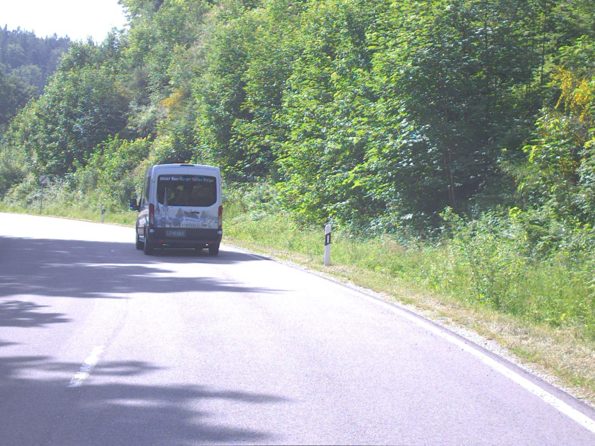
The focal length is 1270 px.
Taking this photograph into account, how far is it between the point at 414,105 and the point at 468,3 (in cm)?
660

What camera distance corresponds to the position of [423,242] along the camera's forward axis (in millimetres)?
32423

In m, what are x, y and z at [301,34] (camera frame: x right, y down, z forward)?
(0.21, -8.89, 60.28)

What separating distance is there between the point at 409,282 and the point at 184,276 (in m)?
4.64

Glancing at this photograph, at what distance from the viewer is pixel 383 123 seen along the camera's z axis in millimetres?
36725

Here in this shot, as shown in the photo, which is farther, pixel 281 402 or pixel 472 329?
pixel 472 329

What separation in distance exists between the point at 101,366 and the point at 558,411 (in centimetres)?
440

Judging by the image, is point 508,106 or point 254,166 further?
point 254,166

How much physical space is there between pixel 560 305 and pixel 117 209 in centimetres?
5370

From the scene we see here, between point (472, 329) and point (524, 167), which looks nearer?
point (472, 329)

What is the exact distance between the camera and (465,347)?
531 inches

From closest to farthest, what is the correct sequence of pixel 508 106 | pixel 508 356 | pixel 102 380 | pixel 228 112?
1. pixel 102 380
2. pixel 508 356
3. pixel 508 106
4. pixel 228 112

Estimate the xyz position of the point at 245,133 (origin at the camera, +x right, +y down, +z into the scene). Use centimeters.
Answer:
(-248, -424, 6099)

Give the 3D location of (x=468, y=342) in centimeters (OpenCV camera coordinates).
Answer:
(187, 130, 1392)

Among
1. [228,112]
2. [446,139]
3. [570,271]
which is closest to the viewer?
[570,271]

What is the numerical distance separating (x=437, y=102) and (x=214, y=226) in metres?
6.55

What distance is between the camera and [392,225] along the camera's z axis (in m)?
37.0

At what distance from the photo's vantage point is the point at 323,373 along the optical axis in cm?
1134

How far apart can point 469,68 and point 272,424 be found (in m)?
25.7

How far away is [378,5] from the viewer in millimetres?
39169

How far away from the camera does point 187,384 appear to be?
10642 mm

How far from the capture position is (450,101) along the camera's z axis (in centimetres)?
3262

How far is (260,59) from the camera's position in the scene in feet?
216
